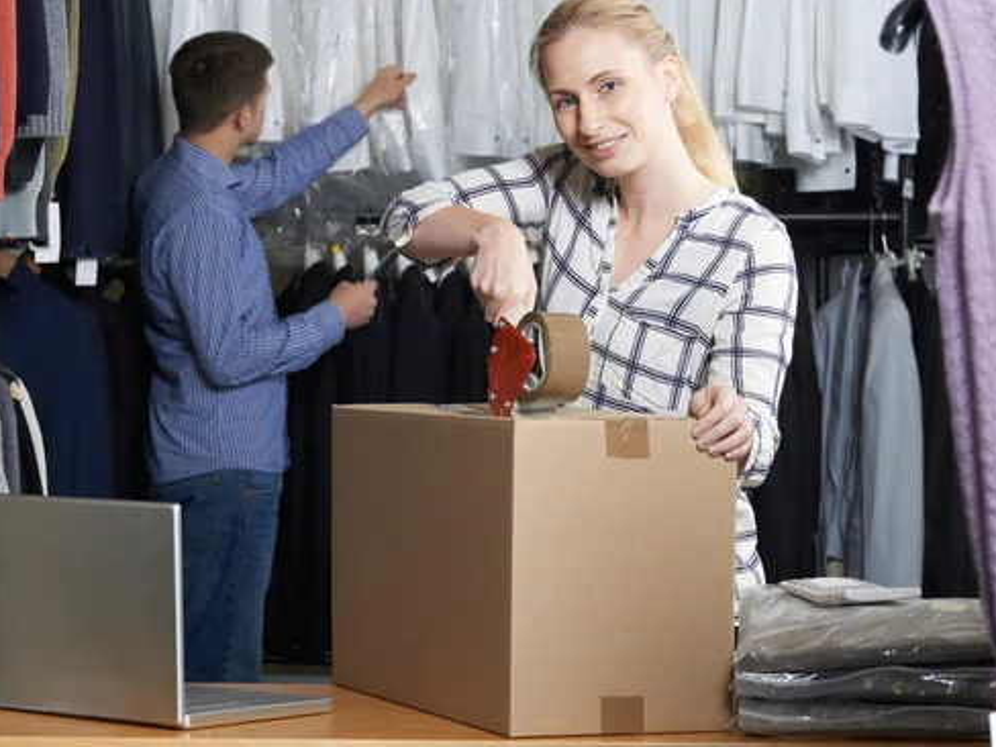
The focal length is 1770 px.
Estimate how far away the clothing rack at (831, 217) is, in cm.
428.1
